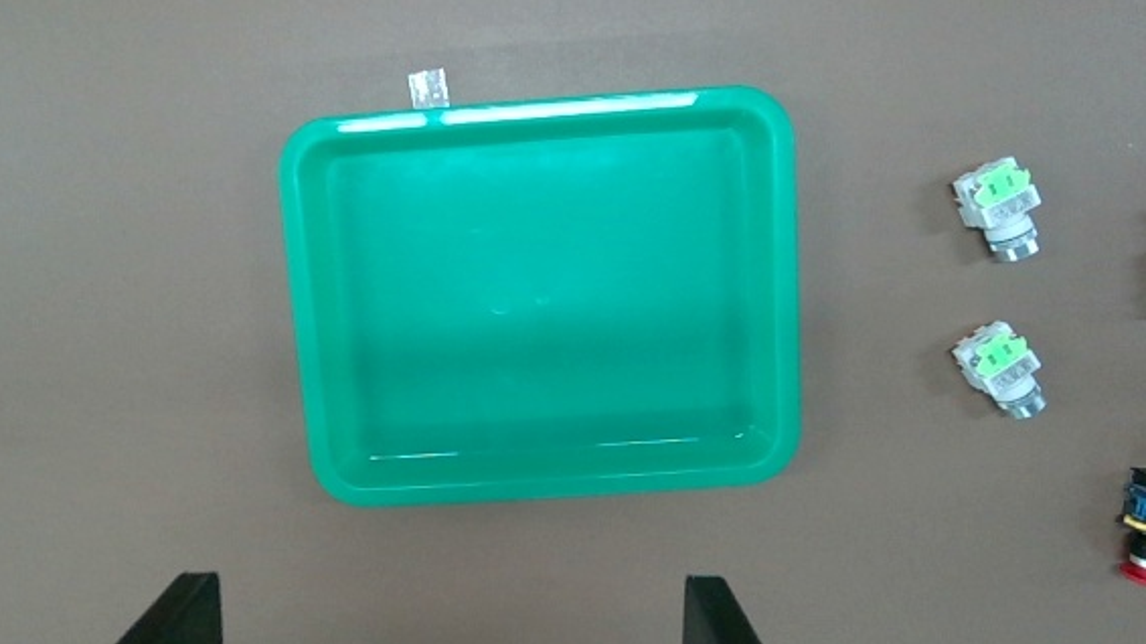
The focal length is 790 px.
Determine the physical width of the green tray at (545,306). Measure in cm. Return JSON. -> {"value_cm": 33}
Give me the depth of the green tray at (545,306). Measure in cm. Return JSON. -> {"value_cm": 55}
